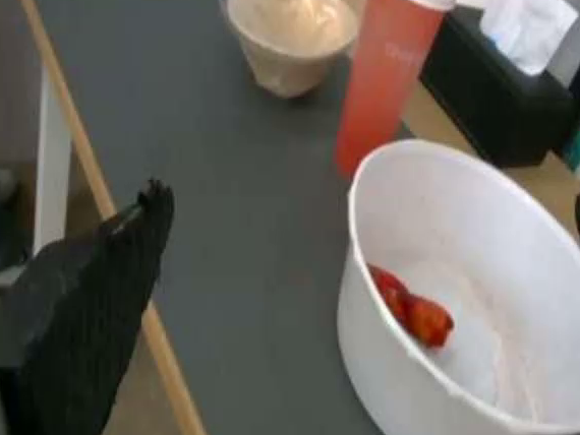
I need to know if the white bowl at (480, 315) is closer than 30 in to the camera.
Yes
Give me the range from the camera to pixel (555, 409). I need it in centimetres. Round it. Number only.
38
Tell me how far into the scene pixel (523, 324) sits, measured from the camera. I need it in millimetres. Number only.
444
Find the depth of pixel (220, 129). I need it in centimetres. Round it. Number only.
55
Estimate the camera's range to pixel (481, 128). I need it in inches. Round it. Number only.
27
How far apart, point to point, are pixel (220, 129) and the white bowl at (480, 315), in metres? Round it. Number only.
0.31
